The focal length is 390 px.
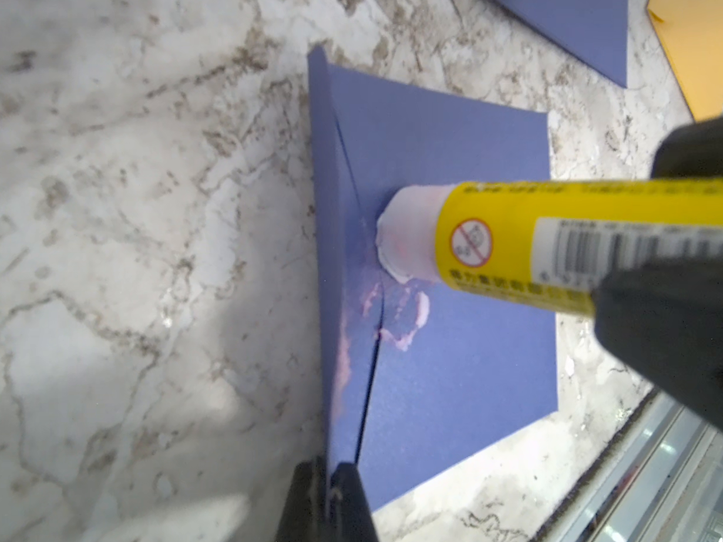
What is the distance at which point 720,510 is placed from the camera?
0.906 feet

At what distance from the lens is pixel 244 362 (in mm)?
87

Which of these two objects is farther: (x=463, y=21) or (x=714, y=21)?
(x=714, y=21)

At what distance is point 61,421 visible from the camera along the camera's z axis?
6.6 centimetres

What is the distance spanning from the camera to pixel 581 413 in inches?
7.19

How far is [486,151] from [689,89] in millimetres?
202

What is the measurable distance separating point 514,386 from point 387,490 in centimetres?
6.0

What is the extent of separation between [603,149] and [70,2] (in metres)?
0.203

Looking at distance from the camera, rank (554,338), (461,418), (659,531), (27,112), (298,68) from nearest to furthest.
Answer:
(27,112) → (298,68) → (461,418) → (554,338) → (659,531)

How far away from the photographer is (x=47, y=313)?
6.4 cm

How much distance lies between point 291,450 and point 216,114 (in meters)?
0.075

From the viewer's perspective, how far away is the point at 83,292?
6.8cm

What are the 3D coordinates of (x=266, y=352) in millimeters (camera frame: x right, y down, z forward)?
(-22, 18, 91)

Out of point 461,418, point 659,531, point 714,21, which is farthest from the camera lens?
point 714,21

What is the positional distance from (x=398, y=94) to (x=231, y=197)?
0.052 meters

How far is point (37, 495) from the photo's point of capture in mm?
65

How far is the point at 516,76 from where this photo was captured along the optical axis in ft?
0.485

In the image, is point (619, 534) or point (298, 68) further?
point (619, 534)

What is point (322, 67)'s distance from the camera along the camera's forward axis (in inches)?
3.52

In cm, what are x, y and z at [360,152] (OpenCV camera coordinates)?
(-0.1, -2.7, 9.6)

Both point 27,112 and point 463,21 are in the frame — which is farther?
point 463,21

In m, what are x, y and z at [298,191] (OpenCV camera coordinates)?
(-0.016, -0.018, 0.095)
